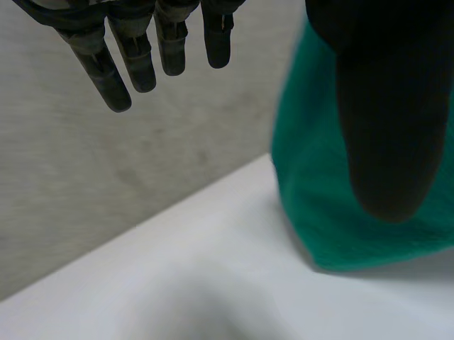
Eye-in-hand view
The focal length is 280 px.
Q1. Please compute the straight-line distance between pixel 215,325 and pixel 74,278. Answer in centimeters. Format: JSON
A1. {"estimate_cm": 31.5}

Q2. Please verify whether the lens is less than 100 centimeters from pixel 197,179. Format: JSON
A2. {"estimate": true}

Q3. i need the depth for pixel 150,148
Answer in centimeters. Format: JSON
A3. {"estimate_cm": 61.7}

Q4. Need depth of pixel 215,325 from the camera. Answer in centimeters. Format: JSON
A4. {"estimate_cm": 28.3}

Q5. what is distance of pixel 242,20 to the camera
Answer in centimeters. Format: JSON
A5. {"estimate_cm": 73.9}

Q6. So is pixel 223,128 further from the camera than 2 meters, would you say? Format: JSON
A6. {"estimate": false}

